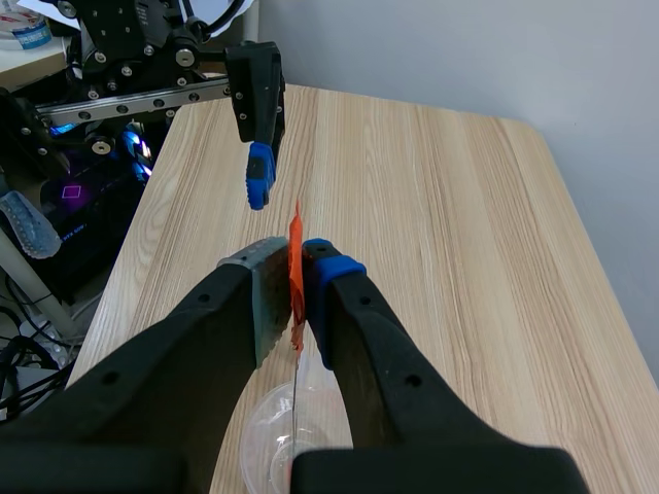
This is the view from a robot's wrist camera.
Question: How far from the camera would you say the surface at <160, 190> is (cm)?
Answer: 49.1 centimeters

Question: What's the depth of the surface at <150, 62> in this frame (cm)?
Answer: 22.6 centimeters

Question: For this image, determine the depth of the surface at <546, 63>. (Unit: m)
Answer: 0.635 meters

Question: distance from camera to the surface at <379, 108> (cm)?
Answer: 66.5 centimeters

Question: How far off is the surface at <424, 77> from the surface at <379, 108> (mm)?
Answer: 164 millimeters

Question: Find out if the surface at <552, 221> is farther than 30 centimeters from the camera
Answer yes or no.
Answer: Yes

